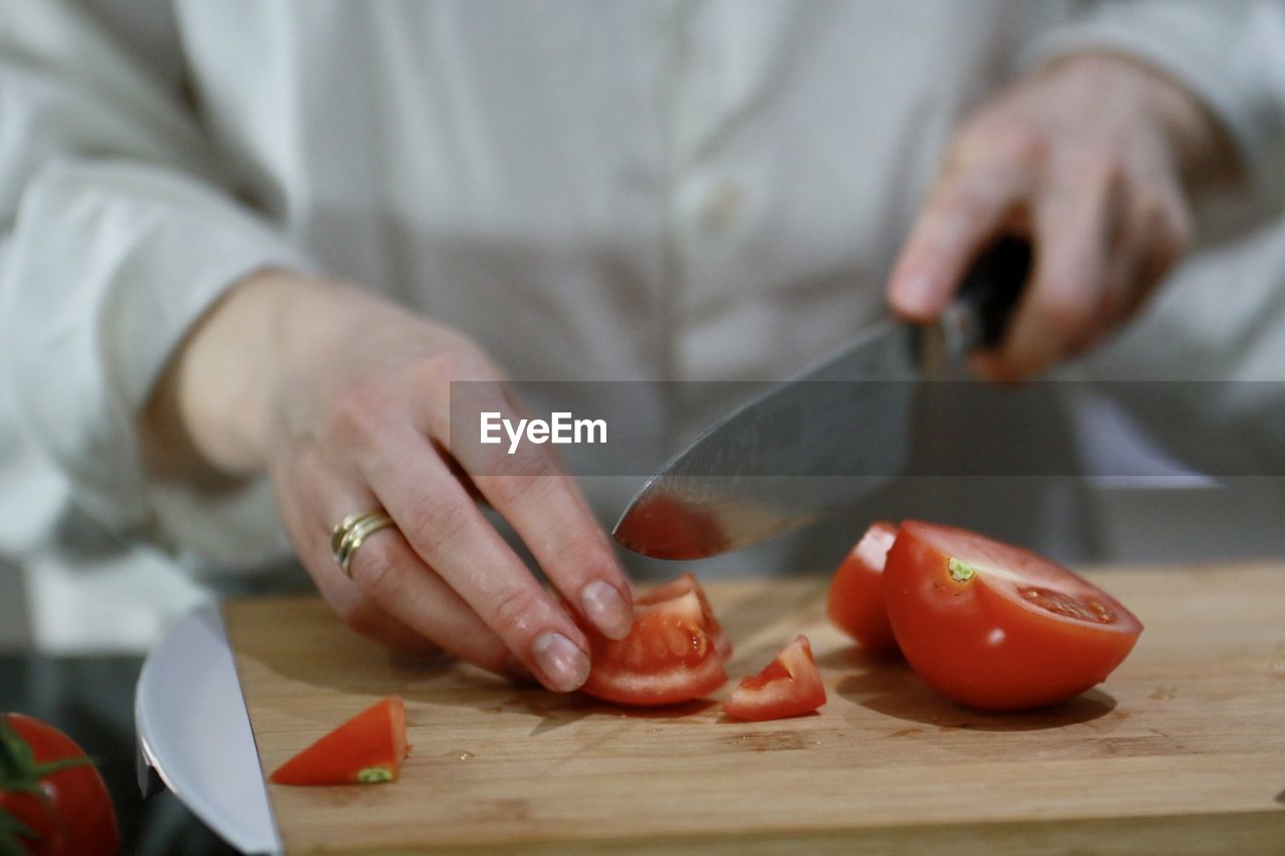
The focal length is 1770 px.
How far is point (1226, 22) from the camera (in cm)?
70.8
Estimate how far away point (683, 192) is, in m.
0.666
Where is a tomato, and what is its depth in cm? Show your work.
Position in the image: (1000, 621)
Opposite edges: (884, 577), (1118, 664)
Size in the image = sqrt((1118 - 884)^2 + (664 - 577)^2) = 250 px
Physical size ≈ 6.4 cm
Depth = focal length * physical size / size in the image = 1770 * 6.4 / 250 = 45.3 cm
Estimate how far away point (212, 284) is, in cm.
55.9
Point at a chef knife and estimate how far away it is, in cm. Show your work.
Position in the image: (817, 431)
Opposite edges: (644, 554), (1029, 265)
Size in the image = sqrt((1029 - 644)^2 + (554 - 265)^2) = 481 px
Physical size ≈ 15.1 cm
Depth = focal length * physical size / size in the image = 1770 * 15.1 / 481 = 55.6 cm
